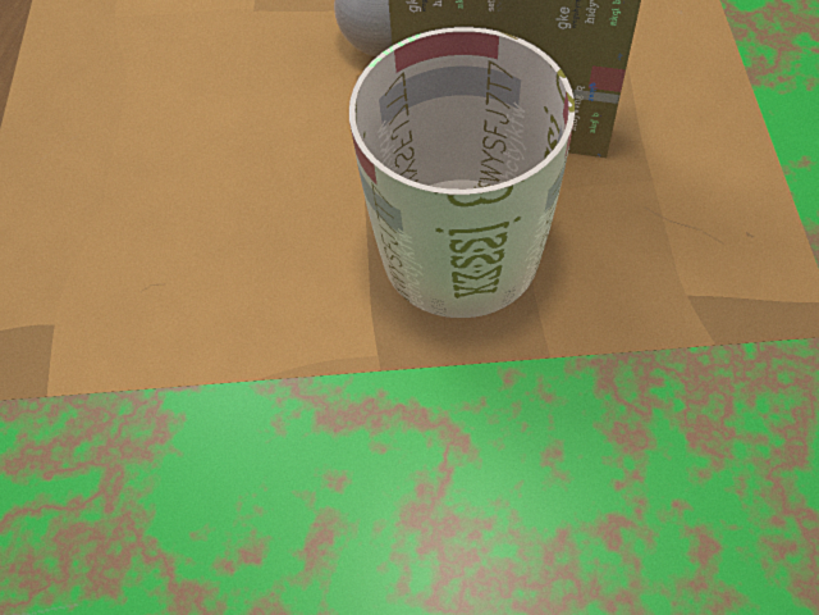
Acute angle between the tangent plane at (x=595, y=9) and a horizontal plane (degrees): 90
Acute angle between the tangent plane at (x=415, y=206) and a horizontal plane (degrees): 89
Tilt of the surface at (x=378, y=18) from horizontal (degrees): 63
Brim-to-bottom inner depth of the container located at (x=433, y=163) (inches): 3
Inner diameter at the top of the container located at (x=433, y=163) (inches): 3
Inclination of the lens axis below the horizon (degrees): 59
